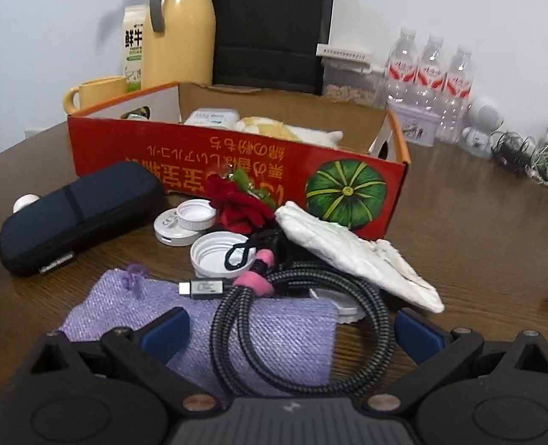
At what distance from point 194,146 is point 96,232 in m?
0.100

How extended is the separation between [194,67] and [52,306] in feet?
1.525

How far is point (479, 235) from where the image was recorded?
272mm

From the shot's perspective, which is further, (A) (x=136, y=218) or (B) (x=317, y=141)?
(B) (x=317, y=141)

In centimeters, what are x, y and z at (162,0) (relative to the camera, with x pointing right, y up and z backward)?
(-18.6, 35.9, -39.2)

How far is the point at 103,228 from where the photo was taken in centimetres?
20.1

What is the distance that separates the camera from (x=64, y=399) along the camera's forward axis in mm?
47

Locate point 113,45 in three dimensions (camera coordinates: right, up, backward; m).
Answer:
(-0.480, 0.523, -0.734)

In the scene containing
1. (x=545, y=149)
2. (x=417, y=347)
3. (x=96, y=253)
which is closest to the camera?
(x=417, y=347)

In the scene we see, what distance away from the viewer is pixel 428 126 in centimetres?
51.1

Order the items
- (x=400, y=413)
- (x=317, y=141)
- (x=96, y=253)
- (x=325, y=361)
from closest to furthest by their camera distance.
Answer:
(x=400, y=413)
(x=325, y=361)
(x=96, y=253)
(x=317, y=141)

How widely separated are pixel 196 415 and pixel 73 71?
114.7cm

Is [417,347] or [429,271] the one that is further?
[429,271]

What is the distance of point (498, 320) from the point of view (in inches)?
6.85

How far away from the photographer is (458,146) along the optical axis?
0.577 metres

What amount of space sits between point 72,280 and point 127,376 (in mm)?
144

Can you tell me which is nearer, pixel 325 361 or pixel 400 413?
pixel 400 413

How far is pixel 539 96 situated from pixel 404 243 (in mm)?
637

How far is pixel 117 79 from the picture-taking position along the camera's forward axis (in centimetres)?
50.6

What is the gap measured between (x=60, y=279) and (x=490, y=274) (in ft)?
1.085

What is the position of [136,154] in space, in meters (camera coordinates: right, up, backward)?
(-0.122, 0.061, -0.257)

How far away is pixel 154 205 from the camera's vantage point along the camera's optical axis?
22.6cm

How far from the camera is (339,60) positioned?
0.495 meters
